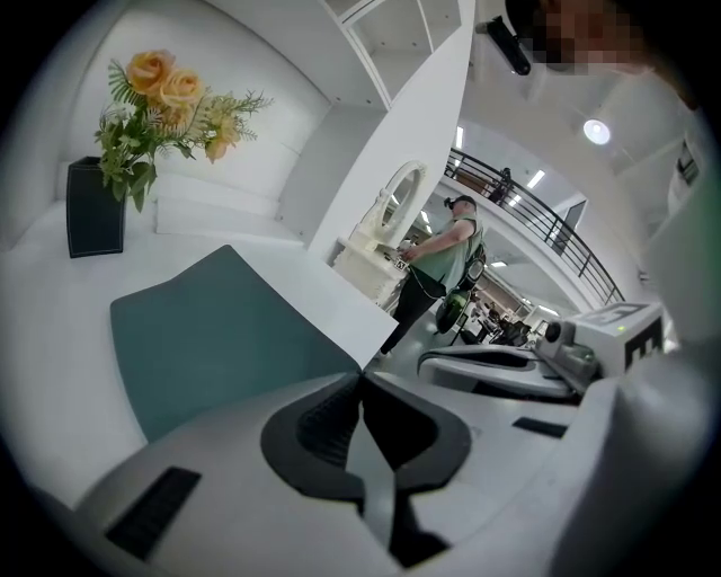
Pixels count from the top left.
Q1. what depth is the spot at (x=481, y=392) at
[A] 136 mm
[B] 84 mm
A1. [B]

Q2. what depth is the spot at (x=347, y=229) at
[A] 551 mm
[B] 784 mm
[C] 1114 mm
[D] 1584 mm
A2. [C]

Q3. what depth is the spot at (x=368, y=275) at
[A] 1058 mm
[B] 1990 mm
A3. [A]

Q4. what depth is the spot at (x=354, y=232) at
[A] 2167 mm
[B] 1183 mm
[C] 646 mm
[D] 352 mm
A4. [B]

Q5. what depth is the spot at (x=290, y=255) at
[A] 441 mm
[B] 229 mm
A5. [A]

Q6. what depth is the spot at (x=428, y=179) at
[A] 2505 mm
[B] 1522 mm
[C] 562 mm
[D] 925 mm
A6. [B]

